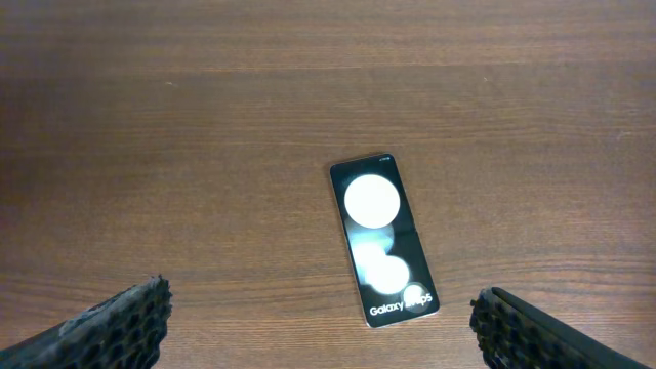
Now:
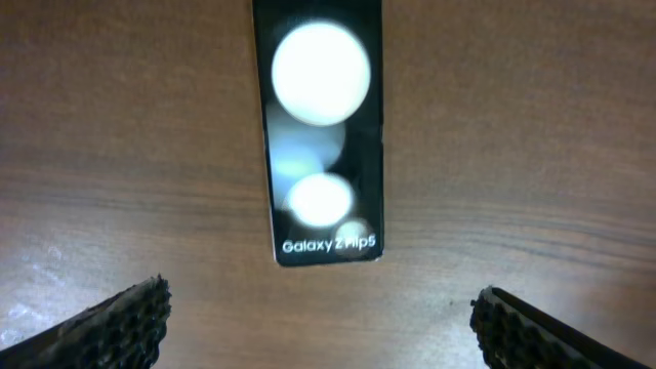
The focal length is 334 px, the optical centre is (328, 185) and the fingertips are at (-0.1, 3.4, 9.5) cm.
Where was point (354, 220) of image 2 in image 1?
[413, 284]
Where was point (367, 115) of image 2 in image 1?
[403, 217]
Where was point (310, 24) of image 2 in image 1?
[361, 176]
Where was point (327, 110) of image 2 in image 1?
[380, 218]
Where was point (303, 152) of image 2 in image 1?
[371, 245]
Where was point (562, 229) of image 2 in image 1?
[559, 269]
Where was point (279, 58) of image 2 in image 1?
[347, 196]
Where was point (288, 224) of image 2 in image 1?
[371, 294]
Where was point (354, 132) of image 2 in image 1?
[398, 228]
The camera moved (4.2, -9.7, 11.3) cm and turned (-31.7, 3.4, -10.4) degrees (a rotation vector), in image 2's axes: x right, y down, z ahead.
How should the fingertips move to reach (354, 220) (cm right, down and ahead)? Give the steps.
Same point in image 1: (413, 284)
Lens distortion: small
Corrected for the turn = (413, 284) rotated by (31.7, -3.4, 10.4) degrees = (389, 107)
Shift in y = 107 - 220 = -113 px
Pixels from centre = 107 - 185 = -78 px
Depth = (focal length · move down - pixels from centre · move ahead) / shift = (334 · (-9.7) - (-78) · 11.3) / (-113) = (-3239.8 - (-881.4)) / (-113) = -2358.4 / (-113) = 20.9 cm
Right of the camera = (x - centre x) · depth / focal length = (354 - 328) · 20.9 / 334 = 1.6 cm
Down from the camera = (y - centre y) · depth / focal length = (220 - 185) · 20.9 / 334 = 2.2 cm
Offset = (right, down, depth) - fingertips = (1.6, 2.2, 20.9) - (-0.1, 3.4, 9.5) = (1.7, -1.2, 11.4) cm
Would closing now pinch that exact spot? no
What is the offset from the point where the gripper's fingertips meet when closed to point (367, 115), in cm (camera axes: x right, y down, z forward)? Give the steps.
Same point in image 1: (403, 217)
Lens distortion: small
Corrected for the turn = (403, 217) rotated by (31.7, -3.4, 10.4) degrees = (399, 36)
Shift in y = 36 - 115 = -79 px
Pixels from centre = 36 - 185 = -149 px
Depth = (focal length · move down - pixels from centre · move ahead) / shift = (334 · (-9.7) - (-149) · 11.3) / (-79) = (-3239.8 - (-1683.7)) / (-79) = -1556.1 / (-79) = 19.7 cm
Right of the camera = (x - centre x) · depth / focal length = (367 - 328) · 19.7 / 334 = 2.3 cm
Down from the camera = (y - centre y) · depth / focal length = (115 - 185) · 19.7 / 334 = -4.1 cm
Offset = (right, down, depth) - fingertips = (2.3, -4.1, 19.7) - (-0.1, 3.4, 9.5) = (2.4, -7.5, 10.2) cm
Would closing now pinch that exact spot? no
